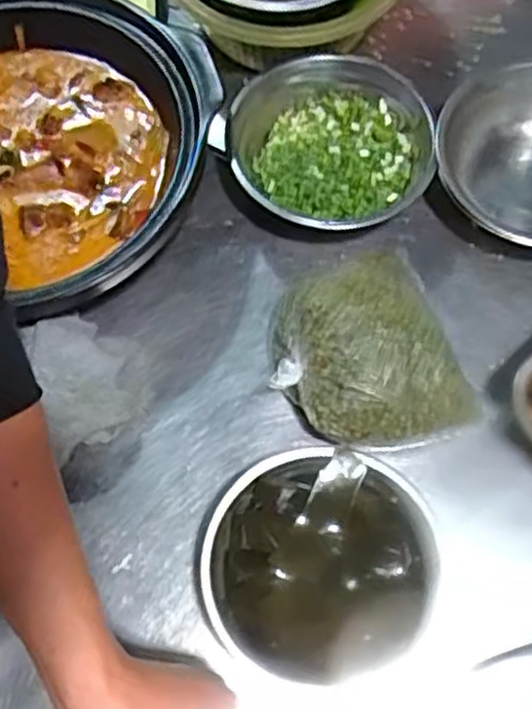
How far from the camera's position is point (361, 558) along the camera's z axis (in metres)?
0.49

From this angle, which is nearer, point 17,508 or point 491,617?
point 17,508

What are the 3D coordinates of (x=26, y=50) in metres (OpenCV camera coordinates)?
(-0.181, -0.230, 0.586)

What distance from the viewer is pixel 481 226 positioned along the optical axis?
0.57 meters

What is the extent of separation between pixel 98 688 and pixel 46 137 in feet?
1.27

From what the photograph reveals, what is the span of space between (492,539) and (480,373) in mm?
122

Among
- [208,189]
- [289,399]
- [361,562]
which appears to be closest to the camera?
[361,562]

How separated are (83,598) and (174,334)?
24.7 centimetres

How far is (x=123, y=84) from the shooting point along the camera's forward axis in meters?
0.58

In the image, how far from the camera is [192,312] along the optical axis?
1.921ft

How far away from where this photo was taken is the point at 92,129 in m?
0.57

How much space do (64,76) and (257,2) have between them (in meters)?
0.15

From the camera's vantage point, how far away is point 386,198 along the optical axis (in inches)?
23.60

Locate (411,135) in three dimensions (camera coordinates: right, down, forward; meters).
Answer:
(0.117, -0.176, 0.621)

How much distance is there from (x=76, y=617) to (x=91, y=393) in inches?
7.53

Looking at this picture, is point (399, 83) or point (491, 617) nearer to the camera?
point (491, 617)

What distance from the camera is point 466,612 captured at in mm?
542

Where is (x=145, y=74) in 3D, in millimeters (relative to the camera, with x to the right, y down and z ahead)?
(-90, -209, 579)

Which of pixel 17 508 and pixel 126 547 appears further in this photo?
pixel 126 547

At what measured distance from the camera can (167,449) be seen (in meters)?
0.56

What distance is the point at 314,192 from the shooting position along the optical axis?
606 millimetres

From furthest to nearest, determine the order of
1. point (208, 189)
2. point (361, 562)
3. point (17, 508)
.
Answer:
point (208, 189), point (361, 562), point (17, 508)

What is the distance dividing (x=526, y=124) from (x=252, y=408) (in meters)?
0.32
